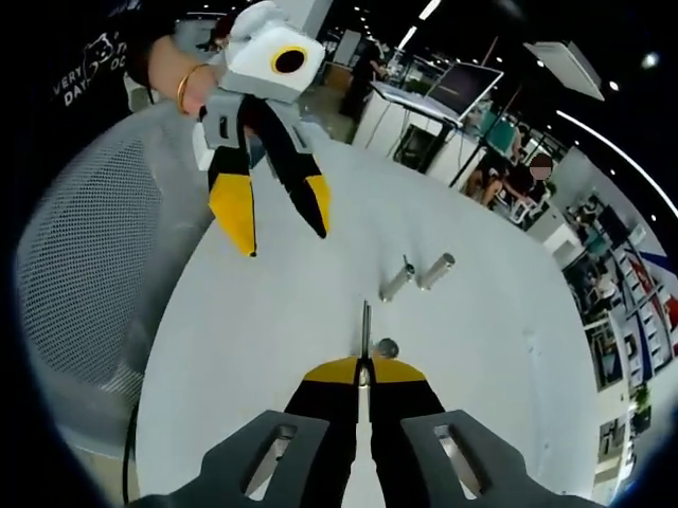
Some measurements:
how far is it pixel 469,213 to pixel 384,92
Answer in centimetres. 41.4 centimetres.
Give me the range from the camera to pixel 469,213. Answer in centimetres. 54.3 centimetres.
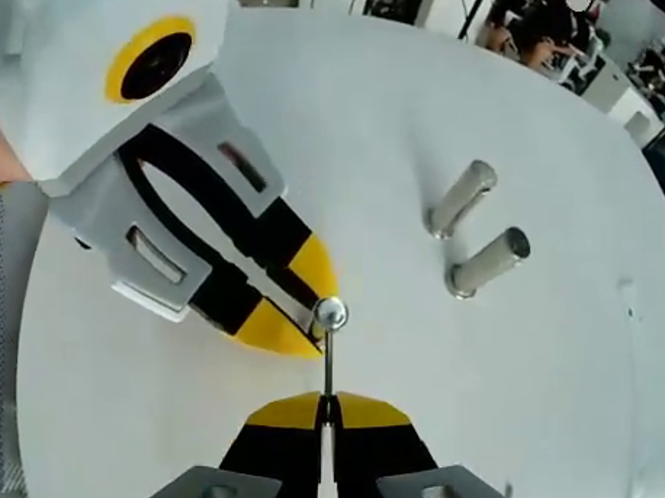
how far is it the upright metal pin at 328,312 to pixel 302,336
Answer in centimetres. 2.3 centimetres.
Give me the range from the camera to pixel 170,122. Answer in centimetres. 9.6 centimetres.
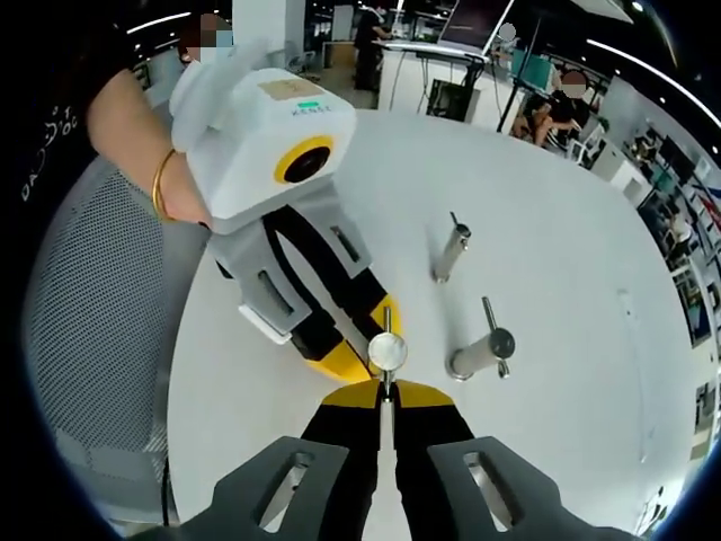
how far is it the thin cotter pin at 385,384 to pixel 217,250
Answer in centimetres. 10.6 centimetres.
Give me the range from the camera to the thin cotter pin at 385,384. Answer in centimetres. 11.0 centimetres.
